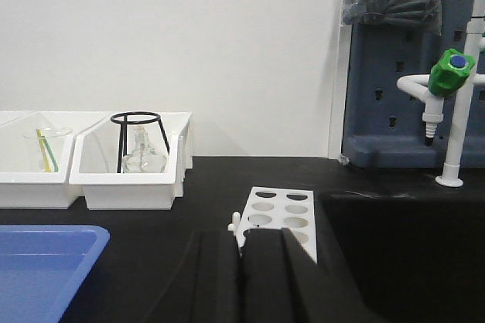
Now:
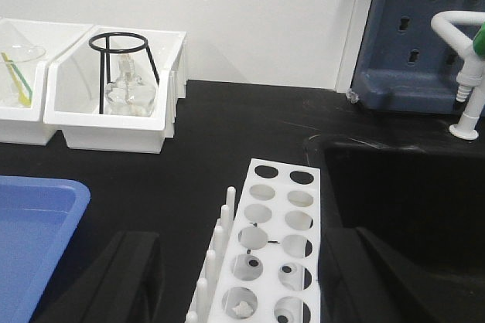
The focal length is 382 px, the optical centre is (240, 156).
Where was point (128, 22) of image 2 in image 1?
[142, 108]
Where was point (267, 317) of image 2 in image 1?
hidden
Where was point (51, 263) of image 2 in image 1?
[75, 283]
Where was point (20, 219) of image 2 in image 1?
[44, 262]
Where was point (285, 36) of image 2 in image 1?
[278, 113]
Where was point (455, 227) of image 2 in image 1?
[461, 276]
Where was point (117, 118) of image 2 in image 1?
[134, 175]
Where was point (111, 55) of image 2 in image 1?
[128, 127]
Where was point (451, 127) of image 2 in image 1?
[437, 178]
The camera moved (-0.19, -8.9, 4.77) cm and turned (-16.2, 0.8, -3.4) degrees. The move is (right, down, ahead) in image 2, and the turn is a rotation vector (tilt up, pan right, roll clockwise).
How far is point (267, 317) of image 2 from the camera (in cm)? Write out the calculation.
Same point in image 1: hidden, so can't triangulate
Depth: about 23.7 cm
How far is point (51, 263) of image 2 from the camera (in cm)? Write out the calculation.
Same point in image 1: (75, 283)
Lens distortion: small
Corrected for the turn = (75, 283) rotated by (16.2, -0.8, 3.4) degrees = (73, 162)
Shift in y = 162 - 263 = -101 px
Pixels from centre = 162 - 156 = 6 px
Depth = (focal length * move down - pixels from centre * move ahead) / shift = (382 * (-8.9) - 6 * 4.77) / (-101) = (-3399.8 - 28.62) / (-101) = -3428.42 / (-101) = 33.9 cm
